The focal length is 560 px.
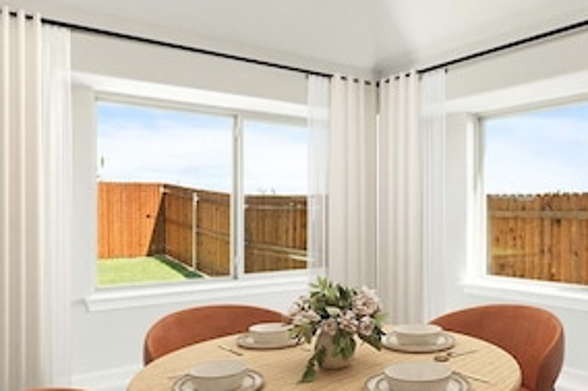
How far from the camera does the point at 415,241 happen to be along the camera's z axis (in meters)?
3.71

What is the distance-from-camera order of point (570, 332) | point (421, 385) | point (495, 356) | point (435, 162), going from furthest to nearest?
point (435, 162)
point (570, 332)
point (495, 356)
point (421, 385)

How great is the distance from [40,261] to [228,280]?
4.68 feet

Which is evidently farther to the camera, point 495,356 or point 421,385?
point 495,356

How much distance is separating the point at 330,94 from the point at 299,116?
430 mm

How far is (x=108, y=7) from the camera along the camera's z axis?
10.6 ft

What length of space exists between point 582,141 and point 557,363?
1531 mm

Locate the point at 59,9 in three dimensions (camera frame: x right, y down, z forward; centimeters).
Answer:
(-112, -92, 312)

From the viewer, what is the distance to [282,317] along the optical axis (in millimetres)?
2920

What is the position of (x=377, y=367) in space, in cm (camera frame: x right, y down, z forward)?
(32, 63, 199)

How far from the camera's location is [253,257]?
423 centimetres

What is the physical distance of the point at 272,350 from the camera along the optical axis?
227cm

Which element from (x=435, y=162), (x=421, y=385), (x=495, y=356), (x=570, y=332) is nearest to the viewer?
(x=421, y=385)

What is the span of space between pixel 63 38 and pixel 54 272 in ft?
3.80

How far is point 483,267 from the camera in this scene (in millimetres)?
3836

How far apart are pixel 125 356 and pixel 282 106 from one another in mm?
1877

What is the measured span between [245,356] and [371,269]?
2.03m

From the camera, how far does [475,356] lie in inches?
78.9

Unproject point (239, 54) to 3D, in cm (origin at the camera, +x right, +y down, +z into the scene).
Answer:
(-30, -87, 364)

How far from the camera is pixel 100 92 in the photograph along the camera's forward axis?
3.69m

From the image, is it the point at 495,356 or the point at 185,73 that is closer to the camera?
the point at 495,356

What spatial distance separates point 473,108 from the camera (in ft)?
12.0

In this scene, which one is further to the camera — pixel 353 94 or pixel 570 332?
pixel 353 94
